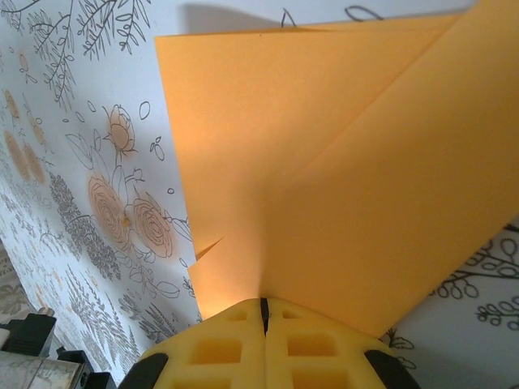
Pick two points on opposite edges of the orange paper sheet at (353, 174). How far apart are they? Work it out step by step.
Actual size ~ 6.3 cm
Edges: (337, 25), (372, 334)
Apparent size = sqrt((372 - 337)**2 + (334 - 25)**2) = 311 px
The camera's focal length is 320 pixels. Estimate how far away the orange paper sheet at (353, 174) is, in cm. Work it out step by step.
Distance from the camera = focal length * actual size / apparent size = 320 * 6.3 / 311 = 6.5 cm
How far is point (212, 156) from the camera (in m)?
0.083
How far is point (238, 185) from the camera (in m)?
0.081
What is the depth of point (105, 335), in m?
0.256
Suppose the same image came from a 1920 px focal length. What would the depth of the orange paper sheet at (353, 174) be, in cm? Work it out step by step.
Distance from the camera = focal length * actual size / apparent size = 1920 * 6.3 / 311 = 38.9 cm
